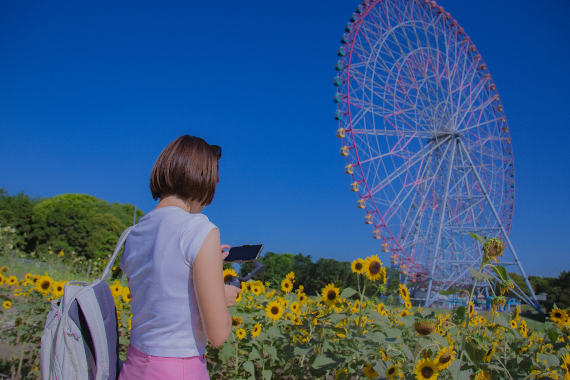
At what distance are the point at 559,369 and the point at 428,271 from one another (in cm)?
1464

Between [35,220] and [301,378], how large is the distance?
27.1 meters

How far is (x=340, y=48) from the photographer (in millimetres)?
12742

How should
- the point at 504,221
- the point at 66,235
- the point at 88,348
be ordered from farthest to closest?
the point at 66,235 > the point at 504,221 > the point at 88,348

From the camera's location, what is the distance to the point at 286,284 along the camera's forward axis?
9.80 ft

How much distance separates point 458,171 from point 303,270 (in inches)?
540

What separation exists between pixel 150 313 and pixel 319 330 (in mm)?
1211

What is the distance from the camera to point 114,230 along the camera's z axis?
2480 centimetres

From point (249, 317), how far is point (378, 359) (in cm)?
86

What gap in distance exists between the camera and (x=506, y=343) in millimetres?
2322

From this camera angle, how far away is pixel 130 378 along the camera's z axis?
3.58ft

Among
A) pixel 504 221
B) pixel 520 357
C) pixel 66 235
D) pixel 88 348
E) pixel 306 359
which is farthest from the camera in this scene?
pixel 66 235

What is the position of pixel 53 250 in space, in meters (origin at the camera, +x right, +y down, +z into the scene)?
(-12.39, 3.21, 19.64)

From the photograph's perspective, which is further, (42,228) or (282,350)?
(42,228)

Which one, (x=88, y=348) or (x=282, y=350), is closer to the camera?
(x=88, y=348)

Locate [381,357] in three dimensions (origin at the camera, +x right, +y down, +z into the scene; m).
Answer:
(0.48, 0.84, 1.84)

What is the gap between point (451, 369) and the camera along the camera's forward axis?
4.73ft

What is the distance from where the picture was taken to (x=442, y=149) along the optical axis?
15.3 m

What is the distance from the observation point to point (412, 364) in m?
1.79

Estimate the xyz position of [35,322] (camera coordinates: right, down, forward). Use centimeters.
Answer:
(-201, 107, 297)

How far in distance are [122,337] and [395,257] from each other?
1278 cm

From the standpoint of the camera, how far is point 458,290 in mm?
1528

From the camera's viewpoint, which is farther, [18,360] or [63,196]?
[63,196]
